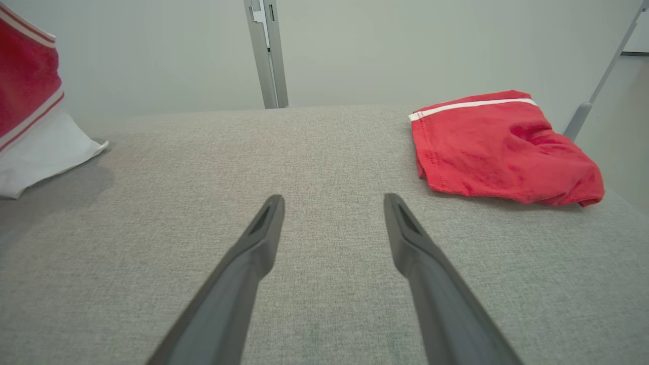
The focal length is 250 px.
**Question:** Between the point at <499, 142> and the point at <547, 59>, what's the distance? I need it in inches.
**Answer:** roughly 28.8 in

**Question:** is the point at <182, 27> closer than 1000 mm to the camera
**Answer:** yes

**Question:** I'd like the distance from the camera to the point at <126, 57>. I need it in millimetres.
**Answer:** roughly 671 mm

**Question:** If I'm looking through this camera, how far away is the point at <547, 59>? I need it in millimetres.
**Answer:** roughly 693 mm

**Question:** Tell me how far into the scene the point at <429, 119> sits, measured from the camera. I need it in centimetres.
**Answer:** roughly 31.5 cm

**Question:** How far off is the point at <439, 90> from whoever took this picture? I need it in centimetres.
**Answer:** roughly 74.9 cm

